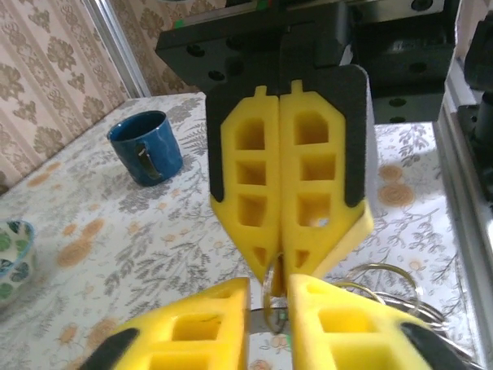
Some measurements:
how much do we shift the wrist sideways to center the fingers on the blue mug
(in m) -> 0.165 metres left
What distance along the pointing axis separates the jaws from the patterned bowl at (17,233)? (in m) -> 0.246 metres
The blue mug: still ahead of the fingertips after they advance 0.2 metres in the direction they face? Reply YES or NO. -> YES
What lateral correction lines the TCP up with the patterned bowl? (in m) -> 0.305 metres left
